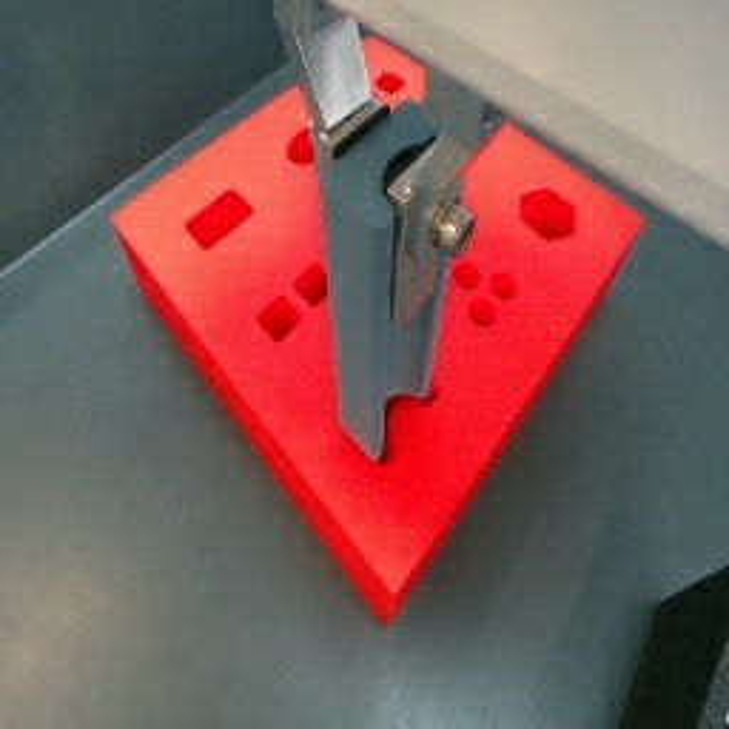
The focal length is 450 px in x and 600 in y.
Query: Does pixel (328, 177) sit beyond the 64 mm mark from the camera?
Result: yes
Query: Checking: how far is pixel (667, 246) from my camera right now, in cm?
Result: 32.7 cm
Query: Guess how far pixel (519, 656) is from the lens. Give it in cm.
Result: 20.8 cm
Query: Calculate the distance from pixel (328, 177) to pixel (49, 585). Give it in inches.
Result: 8.3 in
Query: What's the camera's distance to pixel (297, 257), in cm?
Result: 24.7 cm
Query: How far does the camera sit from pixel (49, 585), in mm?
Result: 218 mm
